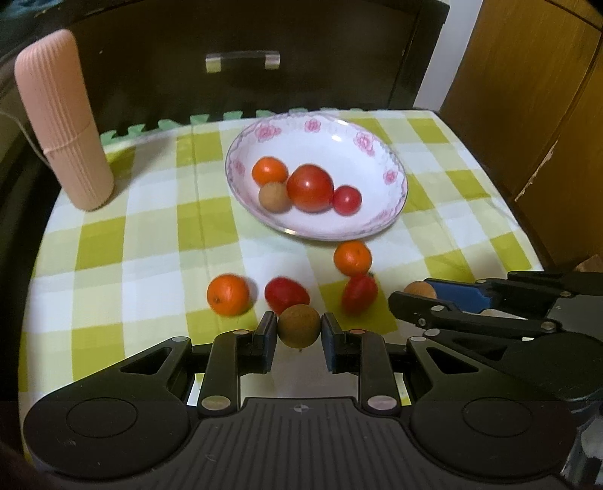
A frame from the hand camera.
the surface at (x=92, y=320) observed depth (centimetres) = 18.6
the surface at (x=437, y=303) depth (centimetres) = 14.3
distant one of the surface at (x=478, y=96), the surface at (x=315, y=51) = surface at (x=478, y=96)
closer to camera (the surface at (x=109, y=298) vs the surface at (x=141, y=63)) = surface at (x=109, y=298)
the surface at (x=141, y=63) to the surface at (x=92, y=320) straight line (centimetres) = 29.9
